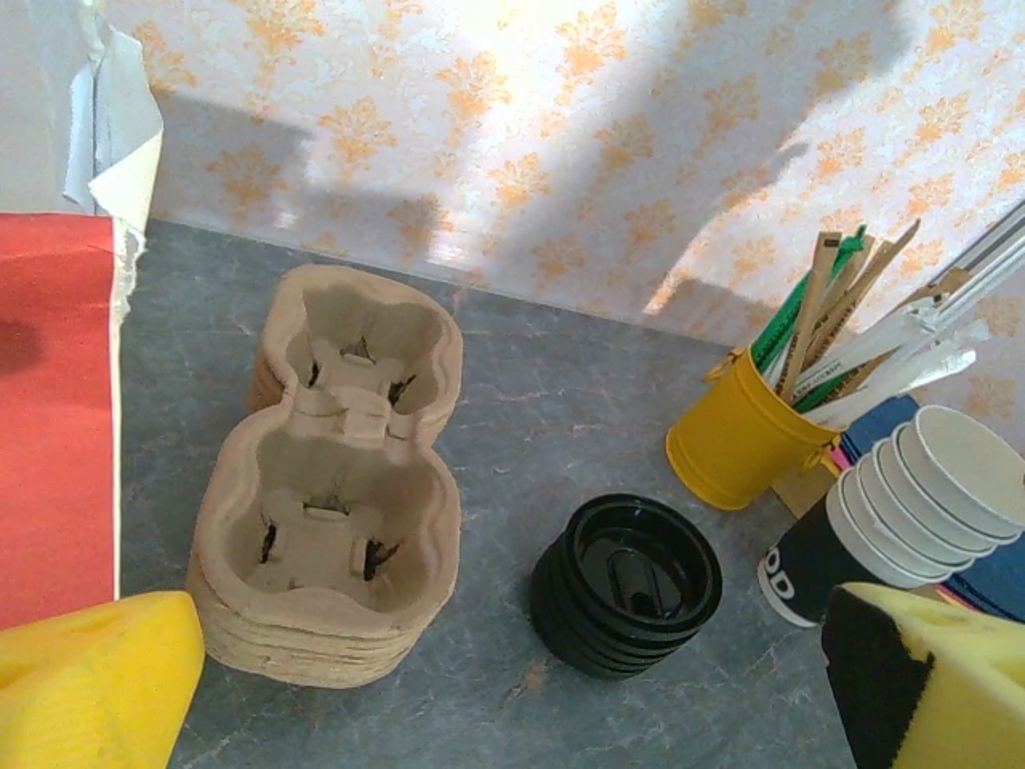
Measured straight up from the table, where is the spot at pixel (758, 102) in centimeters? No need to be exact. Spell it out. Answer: twenty-three centimetres
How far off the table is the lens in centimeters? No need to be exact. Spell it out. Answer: thirty-three centimetres
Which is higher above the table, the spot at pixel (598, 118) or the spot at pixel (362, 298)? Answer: the spot at pixel (598, 118)
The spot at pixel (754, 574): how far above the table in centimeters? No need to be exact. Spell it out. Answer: zero centimetres
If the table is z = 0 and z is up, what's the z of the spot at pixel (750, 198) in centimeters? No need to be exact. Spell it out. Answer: fifteen centimetres
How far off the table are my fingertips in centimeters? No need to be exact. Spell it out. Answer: twenty-five centimetres
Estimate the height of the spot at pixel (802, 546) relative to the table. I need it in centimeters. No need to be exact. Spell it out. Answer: five centimetres
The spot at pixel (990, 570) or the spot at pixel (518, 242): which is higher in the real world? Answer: the spot at pixel (990, 570)
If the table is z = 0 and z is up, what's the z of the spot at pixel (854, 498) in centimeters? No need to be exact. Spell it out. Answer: eleven centimetres
